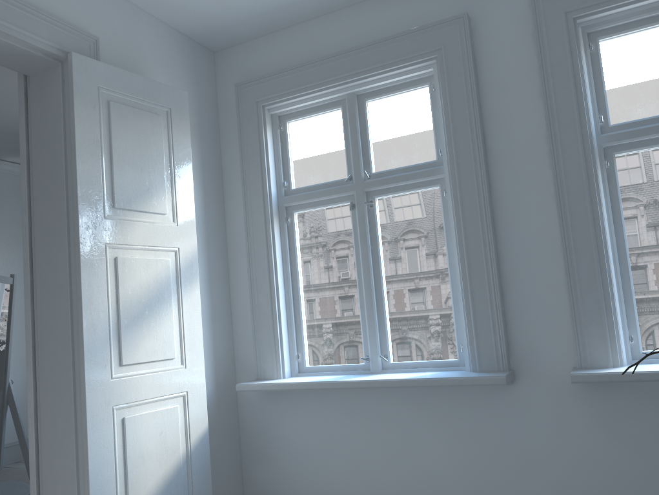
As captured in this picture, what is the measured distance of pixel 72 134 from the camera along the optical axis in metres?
2.54

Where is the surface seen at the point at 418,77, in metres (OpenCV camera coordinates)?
(0.48, -0.91, 3.10)

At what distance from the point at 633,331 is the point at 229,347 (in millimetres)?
2154

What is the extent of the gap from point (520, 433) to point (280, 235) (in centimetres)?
168

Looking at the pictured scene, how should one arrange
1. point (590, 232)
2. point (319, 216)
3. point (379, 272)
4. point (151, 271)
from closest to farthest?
point (590, 232), point (151, 271), point (379, 272), point (319, 216)

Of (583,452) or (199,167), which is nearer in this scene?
(583,452)

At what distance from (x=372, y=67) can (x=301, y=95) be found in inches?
18.2

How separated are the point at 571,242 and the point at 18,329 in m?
5.04

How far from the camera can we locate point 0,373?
330 cm

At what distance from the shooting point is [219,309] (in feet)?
11.1

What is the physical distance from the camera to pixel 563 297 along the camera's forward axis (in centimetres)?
266

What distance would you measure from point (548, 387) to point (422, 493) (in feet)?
2.76

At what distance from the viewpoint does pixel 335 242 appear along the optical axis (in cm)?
329

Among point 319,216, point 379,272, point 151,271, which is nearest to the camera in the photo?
point 151,271

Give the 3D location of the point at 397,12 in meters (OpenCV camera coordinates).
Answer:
(0.37, -1.27, 3.13)

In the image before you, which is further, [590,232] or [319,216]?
[319,216]

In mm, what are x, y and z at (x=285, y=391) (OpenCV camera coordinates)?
(-252, 830, 3276)

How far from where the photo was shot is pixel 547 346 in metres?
2.67

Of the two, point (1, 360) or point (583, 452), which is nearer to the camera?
point (583, 452)

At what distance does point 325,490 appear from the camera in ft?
10.2

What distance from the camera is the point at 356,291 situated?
3.21m

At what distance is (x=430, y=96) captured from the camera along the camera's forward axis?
10.1 feet

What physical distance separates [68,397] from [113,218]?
0.81 meters
